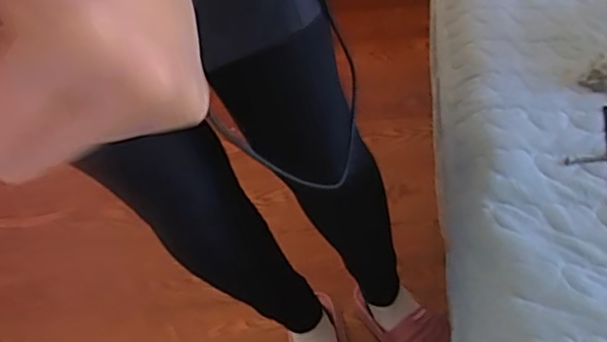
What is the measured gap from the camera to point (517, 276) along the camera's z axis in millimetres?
401

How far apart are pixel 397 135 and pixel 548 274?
0.830 meters

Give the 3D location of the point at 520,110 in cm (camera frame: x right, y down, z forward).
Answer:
(21.4, -6.1, 53.8)

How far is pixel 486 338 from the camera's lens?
38.4 centimetres

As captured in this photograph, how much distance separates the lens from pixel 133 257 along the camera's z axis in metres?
1.138

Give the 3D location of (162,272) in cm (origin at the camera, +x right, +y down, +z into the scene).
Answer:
(-23.8, 18.4, 110.5)

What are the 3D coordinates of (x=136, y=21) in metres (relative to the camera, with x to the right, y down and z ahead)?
(-0.046, -0.043, 0.185)

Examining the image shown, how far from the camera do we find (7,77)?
6.98 inches

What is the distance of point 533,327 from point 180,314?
0.761 m

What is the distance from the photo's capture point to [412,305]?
85.0cm

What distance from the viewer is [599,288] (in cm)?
37.7

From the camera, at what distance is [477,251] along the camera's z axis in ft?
1.441

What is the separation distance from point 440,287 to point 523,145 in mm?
459

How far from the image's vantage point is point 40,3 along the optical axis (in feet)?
0.569

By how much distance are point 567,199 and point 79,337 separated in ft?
2.826

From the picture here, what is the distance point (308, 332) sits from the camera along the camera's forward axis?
0.861 meters

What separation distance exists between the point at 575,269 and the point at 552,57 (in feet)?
0.942
